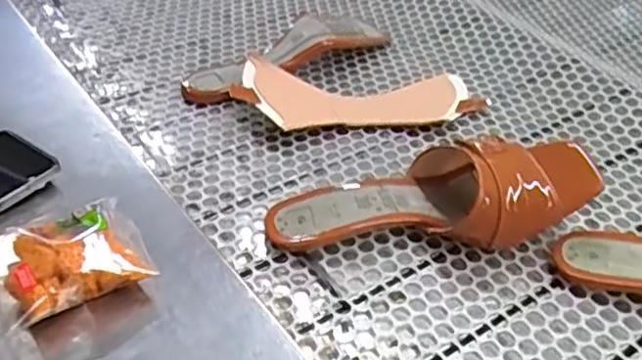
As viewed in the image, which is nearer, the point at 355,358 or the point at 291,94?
the point at 355,358

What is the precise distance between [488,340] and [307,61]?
0.357 meters

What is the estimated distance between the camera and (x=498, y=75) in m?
0.677

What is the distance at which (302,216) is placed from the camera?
1.631 ft

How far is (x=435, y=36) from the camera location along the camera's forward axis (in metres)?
0.747

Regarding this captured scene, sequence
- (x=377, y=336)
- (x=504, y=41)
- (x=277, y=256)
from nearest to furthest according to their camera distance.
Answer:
(x=377, y=336) < (x=277, y=256) < (x=504, y=41)

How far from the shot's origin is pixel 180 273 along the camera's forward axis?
0.437 metres

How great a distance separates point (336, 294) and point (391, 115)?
0.220 meters

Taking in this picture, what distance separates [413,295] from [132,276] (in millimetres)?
186

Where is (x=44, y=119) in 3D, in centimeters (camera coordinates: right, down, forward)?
(-23.6, -5.1, 56.6)

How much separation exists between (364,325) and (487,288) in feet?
0.312

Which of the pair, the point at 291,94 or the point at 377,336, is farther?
the point at 291,94

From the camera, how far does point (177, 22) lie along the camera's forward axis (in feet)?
2.514

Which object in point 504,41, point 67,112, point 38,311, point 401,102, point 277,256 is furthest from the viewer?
point 504,41

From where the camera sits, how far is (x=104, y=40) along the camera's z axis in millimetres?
735

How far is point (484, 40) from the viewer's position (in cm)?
72.6

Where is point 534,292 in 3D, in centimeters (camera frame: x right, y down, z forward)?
(14.9, 7.9, 46.2)

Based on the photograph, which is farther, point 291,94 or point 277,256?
point 291,94

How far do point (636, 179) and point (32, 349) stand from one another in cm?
47.9

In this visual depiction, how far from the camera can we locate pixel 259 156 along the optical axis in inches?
22.59

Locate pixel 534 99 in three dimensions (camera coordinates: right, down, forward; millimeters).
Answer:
(209, -79, 649)

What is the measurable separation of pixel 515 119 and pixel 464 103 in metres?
0.050

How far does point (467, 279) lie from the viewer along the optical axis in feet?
1.541
